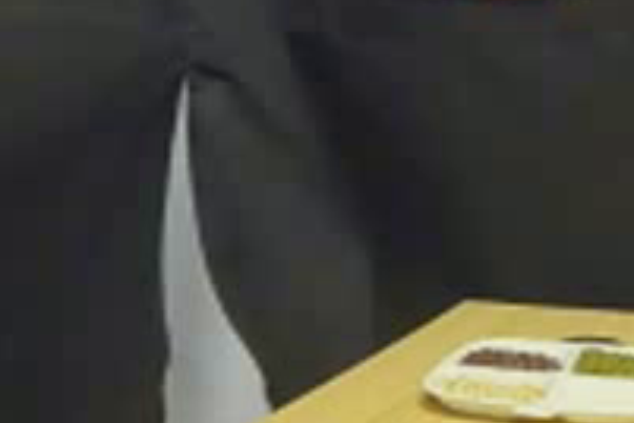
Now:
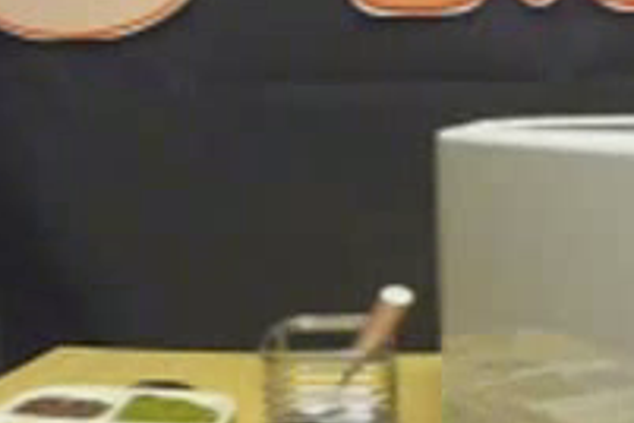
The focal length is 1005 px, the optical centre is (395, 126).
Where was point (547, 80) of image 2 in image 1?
out of view
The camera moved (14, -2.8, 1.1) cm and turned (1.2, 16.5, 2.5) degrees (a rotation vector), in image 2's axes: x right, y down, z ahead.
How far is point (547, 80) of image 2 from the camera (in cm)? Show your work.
Same point in image 1: out of view, so can't triangulate
Depth by eye ≈ 92.6 cm
